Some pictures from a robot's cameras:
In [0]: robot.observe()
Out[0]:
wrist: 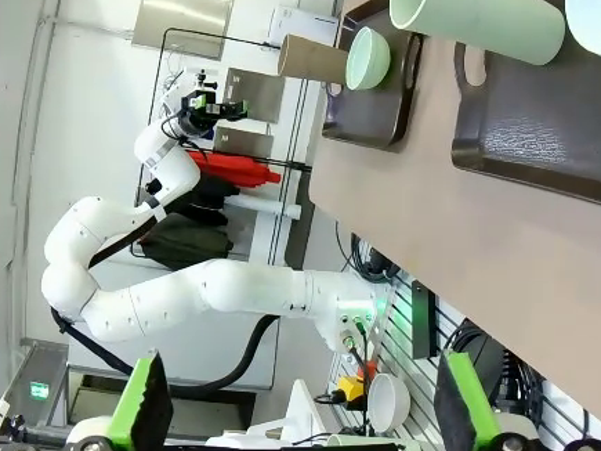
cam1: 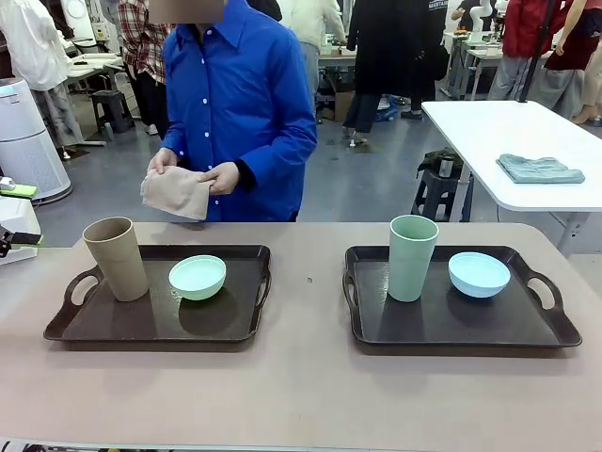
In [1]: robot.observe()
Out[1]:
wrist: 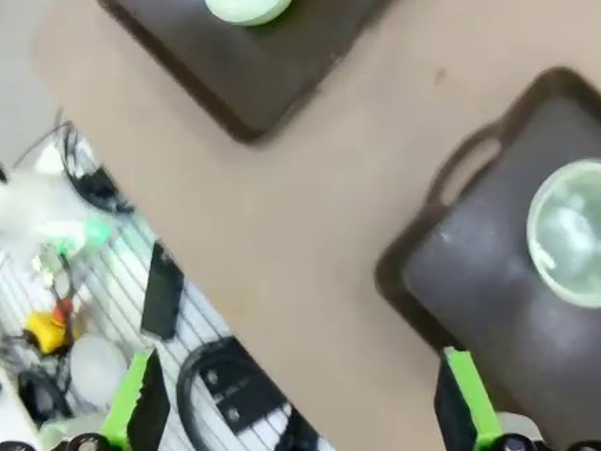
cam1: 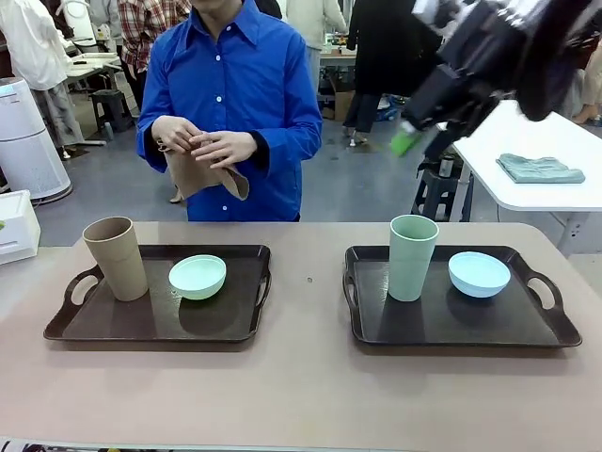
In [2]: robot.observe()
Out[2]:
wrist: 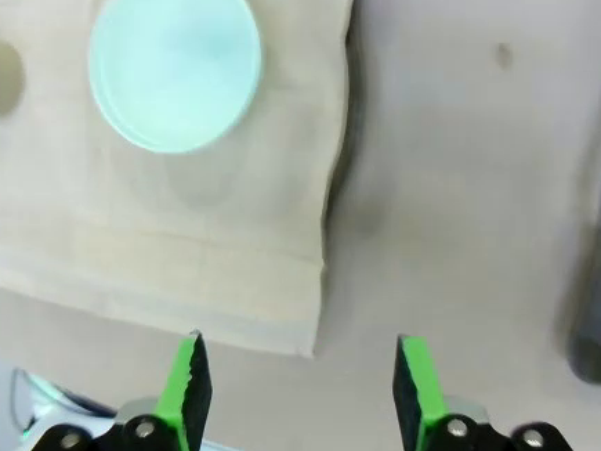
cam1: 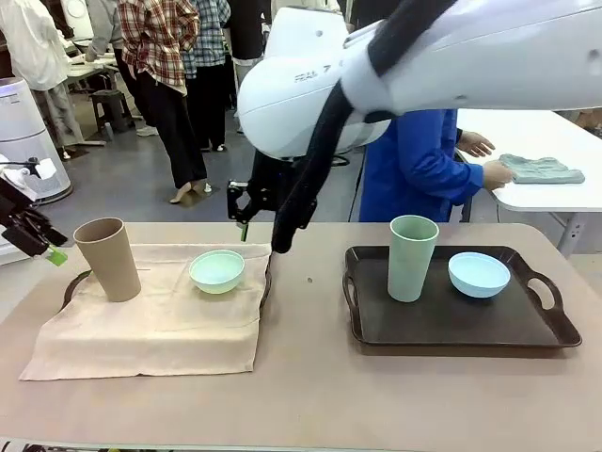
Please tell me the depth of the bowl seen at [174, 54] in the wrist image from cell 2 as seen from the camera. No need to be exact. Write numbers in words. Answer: one foot
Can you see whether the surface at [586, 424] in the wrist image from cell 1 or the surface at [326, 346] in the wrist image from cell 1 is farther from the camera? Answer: the surface at [326, 346] in the wrist image from cell 1
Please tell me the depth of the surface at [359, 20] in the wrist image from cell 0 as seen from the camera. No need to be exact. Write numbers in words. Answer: three feet
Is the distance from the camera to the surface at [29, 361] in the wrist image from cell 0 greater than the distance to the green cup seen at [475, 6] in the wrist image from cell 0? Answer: yes
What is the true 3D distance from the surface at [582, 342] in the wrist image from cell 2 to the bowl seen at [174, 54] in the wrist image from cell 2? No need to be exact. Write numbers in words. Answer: one foot
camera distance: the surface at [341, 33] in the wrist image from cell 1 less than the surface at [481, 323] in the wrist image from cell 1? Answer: no
